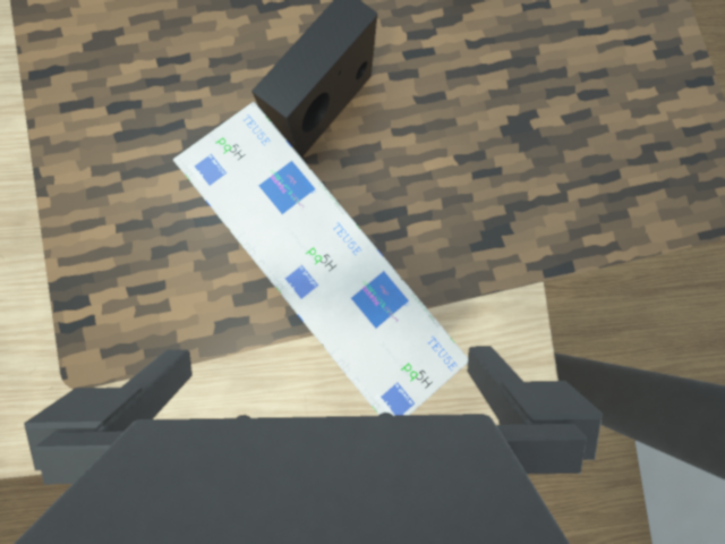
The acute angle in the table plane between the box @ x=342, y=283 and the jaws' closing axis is 51 deg.
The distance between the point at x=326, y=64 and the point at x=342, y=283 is 164 mm.
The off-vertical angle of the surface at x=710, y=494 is 0 deg.
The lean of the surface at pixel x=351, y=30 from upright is 90 deg.
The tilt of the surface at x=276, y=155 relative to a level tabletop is 0 deg.
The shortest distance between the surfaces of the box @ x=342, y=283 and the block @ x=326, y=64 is 11 mm.
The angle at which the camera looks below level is 83 deg.
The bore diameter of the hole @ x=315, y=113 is 35 mm.
